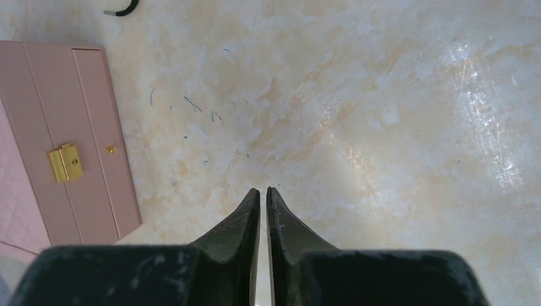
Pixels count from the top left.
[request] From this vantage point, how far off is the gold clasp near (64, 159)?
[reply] Somewhere near 26.9 centimetres.
